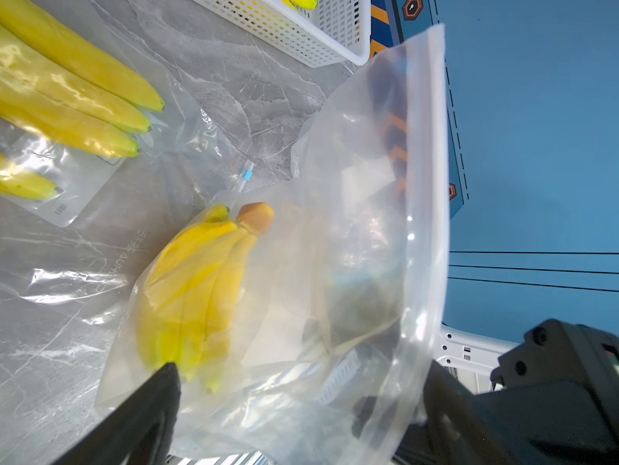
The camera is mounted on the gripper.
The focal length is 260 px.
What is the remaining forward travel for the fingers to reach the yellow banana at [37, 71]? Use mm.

Around 207 millimetres to go.

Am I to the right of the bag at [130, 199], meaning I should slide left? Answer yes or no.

yes

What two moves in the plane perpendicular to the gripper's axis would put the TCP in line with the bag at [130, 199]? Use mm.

It's 198 millimetres left and 20 millimetres down in the gripper's frame.

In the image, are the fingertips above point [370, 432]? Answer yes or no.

Yes.

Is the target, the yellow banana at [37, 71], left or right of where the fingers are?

Left.

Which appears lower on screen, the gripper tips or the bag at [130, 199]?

In the 2D image, the gripper tips appear lower than the bag at [130, 199].

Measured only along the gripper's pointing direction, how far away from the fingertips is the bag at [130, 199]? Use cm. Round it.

About 22 centimetres, forward only.

